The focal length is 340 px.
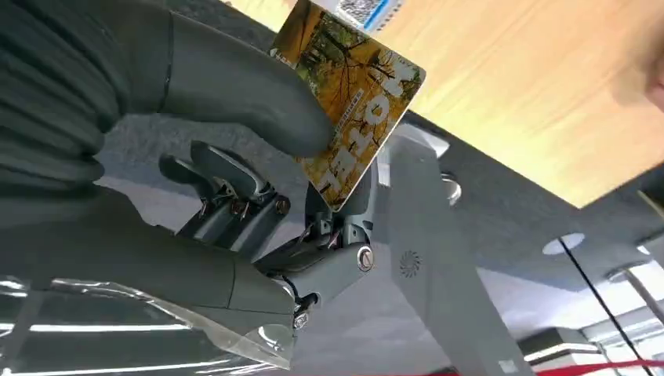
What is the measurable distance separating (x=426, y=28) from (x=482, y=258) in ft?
8.048

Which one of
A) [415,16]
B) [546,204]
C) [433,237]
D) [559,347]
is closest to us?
[415,16]

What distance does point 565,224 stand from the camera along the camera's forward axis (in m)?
2.243

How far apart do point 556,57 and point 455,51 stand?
0.098 metres

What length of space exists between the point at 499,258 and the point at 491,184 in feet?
3.127

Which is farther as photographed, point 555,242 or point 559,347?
point 559,347

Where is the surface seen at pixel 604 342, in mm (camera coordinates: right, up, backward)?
(3267, -1852, -3997)

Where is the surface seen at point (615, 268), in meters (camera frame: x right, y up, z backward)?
(2.511, -0.711, -2.965)

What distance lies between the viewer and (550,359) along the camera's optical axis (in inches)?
152.37

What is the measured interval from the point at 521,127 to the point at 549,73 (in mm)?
62

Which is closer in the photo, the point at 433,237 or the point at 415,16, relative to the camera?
the point at 415,16

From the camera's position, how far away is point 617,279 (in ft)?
9.845

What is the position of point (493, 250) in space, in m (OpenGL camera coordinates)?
(1.128, -0.439, -2.353)

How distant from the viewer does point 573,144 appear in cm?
38.7

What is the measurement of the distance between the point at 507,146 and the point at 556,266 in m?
2.961

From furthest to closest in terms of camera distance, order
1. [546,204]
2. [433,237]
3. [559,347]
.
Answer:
[559,347] → [546,204] → [433,237]

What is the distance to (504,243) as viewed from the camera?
2.300 m

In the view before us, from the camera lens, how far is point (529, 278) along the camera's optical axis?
284.3 centimetres

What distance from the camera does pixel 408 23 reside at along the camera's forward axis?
255 mm

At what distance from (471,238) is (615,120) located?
1.927 m

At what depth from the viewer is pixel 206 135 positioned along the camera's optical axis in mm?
1285

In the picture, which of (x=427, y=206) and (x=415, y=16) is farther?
(x=427, y=206)

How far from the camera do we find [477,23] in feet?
0.866
